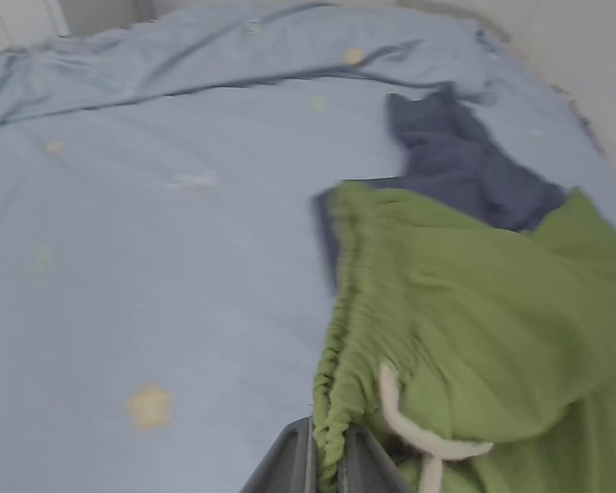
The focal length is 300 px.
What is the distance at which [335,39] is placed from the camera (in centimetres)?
46.8

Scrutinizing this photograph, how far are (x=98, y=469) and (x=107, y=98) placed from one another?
55.9 centimetres

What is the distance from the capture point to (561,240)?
0.251m

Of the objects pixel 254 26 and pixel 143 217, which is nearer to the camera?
pixel 143 217

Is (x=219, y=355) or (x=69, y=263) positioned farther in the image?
(x=69, y=263)

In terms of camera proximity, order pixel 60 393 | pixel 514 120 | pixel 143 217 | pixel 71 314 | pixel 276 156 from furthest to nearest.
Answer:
pixel 514 120, pixel 276 156, pixel 143 217, pixel 71 314, pixel 60 393

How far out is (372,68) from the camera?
0.472 metres

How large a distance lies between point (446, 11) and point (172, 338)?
1374mm

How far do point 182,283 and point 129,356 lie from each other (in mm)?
78

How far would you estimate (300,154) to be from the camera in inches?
14.03

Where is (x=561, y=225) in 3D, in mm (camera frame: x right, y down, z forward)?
(277, -29, 266)

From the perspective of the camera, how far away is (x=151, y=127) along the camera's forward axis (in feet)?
1.314

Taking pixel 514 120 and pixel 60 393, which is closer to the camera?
pixel 60 393

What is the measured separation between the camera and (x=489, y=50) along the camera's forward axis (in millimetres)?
616

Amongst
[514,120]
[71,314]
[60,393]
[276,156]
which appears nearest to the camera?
[60,393]

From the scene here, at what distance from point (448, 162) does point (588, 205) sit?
7.94 inches

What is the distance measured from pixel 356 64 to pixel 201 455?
22.42 inches

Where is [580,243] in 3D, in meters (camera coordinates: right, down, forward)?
(0.289, -0.010, 0.248)

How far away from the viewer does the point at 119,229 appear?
292 millimetres

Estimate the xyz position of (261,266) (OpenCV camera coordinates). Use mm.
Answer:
(-42, 18, 266)

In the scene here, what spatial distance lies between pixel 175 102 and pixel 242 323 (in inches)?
15.49

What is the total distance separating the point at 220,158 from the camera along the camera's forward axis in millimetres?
353

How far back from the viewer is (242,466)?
0.172 m
